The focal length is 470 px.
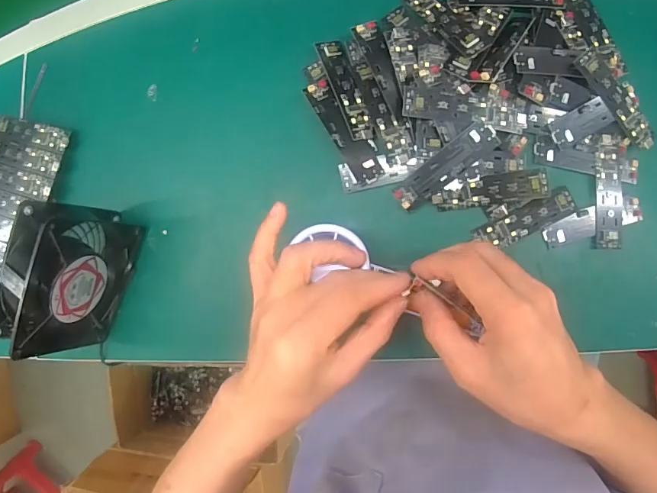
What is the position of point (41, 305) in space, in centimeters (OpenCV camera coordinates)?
(-22.2, 3.9, 31.5)

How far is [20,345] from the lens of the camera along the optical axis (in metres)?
0.29

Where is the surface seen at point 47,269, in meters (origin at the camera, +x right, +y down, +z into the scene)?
(-0.219, 0.011, 0.322)

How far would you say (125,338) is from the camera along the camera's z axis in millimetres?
412

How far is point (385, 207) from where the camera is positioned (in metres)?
0.37

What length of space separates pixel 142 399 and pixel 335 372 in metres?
0.93

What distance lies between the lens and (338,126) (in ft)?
1.18

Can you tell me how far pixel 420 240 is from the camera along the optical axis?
1.212 feet

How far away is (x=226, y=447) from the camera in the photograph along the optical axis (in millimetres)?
306

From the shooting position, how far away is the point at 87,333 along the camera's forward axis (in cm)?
37.4

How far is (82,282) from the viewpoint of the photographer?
0.34 metres

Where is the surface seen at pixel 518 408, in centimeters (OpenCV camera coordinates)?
(11.5, 9.3, 25.4)

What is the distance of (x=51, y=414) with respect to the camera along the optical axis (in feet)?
4.26
